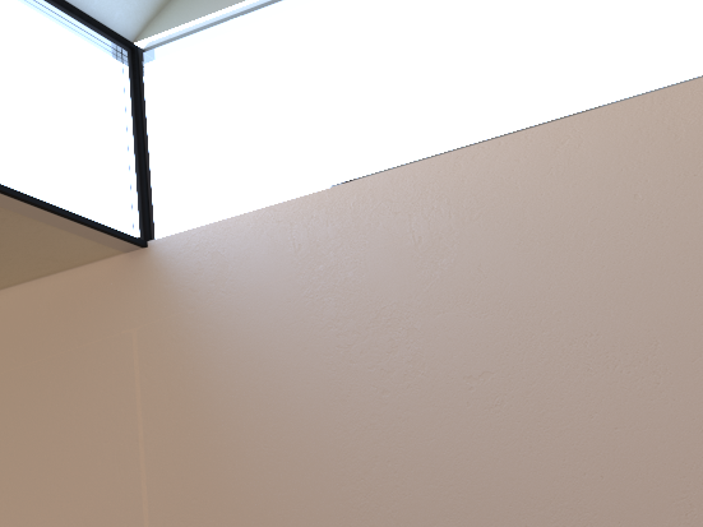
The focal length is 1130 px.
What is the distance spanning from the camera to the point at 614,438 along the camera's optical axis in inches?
87.9

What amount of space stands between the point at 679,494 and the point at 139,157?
166 centimetres

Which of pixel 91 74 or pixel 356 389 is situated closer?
pixel 356 389

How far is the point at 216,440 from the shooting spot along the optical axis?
2.68 m

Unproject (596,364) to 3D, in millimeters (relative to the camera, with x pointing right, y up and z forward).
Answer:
(501, -206, 2291)

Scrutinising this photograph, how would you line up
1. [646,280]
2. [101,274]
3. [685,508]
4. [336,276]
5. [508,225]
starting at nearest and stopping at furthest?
[685,508] < [646,280] < [508,225] < [336,276] < [101,274]

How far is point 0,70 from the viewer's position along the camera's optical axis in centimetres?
271

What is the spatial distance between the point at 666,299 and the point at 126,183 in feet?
4.83

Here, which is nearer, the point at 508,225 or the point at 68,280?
the point at 508,225

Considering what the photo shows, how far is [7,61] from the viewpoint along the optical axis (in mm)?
2738

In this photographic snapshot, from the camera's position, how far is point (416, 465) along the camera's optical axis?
242 cm

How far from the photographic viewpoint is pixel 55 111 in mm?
2846

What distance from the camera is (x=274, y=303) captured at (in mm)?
2701

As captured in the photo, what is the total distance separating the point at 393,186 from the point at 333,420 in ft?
1.83

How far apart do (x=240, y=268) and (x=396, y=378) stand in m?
0.52

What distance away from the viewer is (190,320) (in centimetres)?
280

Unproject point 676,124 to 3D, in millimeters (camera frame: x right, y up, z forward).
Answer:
(682, 291, 2357)

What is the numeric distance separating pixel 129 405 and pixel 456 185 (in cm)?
99

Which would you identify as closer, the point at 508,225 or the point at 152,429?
the point at 508,225

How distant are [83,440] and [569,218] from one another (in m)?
1.34

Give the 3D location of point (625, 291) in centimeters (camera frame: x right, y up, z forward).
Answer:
(56, -6, 230)

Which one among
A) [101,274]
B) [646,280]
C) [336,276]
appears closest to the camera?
[646,280]

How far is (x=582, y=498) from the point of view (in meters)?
2.23
